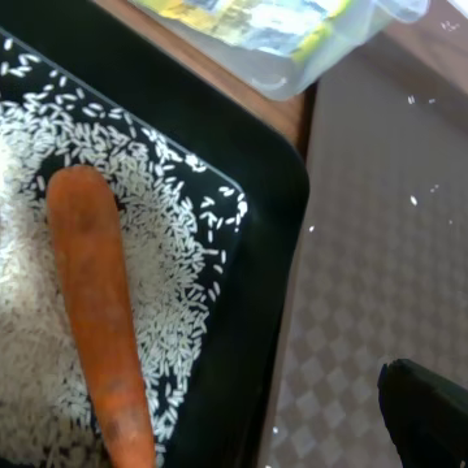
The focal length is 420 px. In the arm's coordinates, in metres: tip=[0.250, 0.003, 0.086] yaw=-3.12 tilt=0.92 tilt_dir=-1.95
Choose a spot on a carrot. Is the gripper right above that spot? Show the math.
Carrot: at (82, 215)
Spot straight below the gripper: (85, 388)
Error right in the picture ≈ -0.011 m
Error up in the picture ≈ 0.065 m
Picture right, in the arm's axes = (cos(yaw), sin(yaw)) = (cos(-3.12), sin(-3.12)) = (-1.000, -0.022)
Picture up, in the arm's axes = (-sin(yaw), cos(yaw)) = (0.022, -1.000)
Move = error right × picture right + error up × picture up = -0.011 × (-1.000, -0.022) + 0.065 × (0.022, -1.000) = (0.012, -0.065) m
Goal = tip + move = (0.250, 0.003) + (0.012, -0.065) = (0.262, -0.062) m
Distance to move = √(0.012² + (-0.065)²) = 0.066 m
Lined up (within 0.02 m)? 0.066 ≥ 0.02, so no
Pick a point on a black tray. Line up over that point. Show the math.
Black tray: at (70, 31)
Spot straight below the gripper: (85, 388)
Error right in the picture ≈ -0.024 m
Error up in the picture ≈ 0.161 m
Picture right, in the arm's axes = (cos(yaw), sin(yaw)) = (cos(-3.12), sin(-3.12)) = (-1.000, -0.022)
Picture up, in the arm's axes = (-sin(yaw), cos(yaw)) = (0.022, -1.000)
Move = error right × picture right + error up × picture up = -0.024 × (-1.000, -0.022) + 0.161 × (0.022, -1.000) = (0.028, -0.160) m
Goal = tip + move = (0.250, 0.003) + (0.028, -0.160) = (0.278, -0.157) m
Distance to move = √(0.028² + (-0.160)²) = 0.162 m
Lined up already (within 0.02 m)? 0.162 ≥ 0.02, so no
